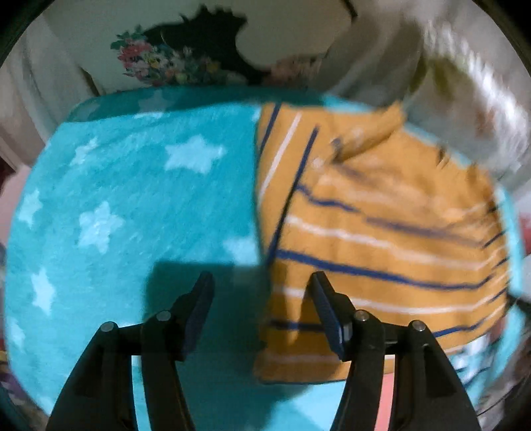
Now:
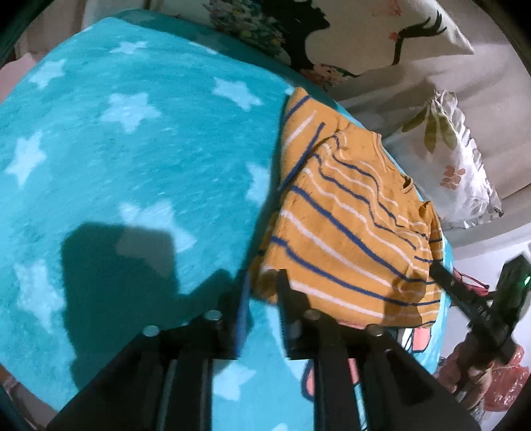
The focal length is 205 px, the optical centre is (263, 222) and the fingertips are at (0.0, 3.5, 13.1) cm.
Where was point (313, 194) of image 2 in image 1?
[308, 248]
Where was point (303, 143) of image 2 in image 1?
[287, 177]
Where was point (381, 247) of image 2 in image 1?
[426, 270]
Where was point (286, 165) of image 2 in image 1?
[269, 222]
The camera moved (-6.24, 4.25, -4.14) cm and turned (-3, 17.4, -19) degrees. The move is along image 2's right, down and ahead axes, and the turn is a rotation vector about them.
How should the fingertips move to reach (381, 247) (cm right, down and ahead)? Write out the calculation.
Same point in image 1: (426, 270)
Lens distortion: too large to triangulate
Estimated depth: about 19.2 cm
Right of the camera: about 12.7 cm
Down from the camera: about 2.8 cm
From the fingertips = (right, down, depth) - fingertips = (12.7, 2.8, 19.2) - (0.0, 3.5, 13.1) = (12.7, -0.7, 6.1) cm
Would closing now pinch that exact spot? no
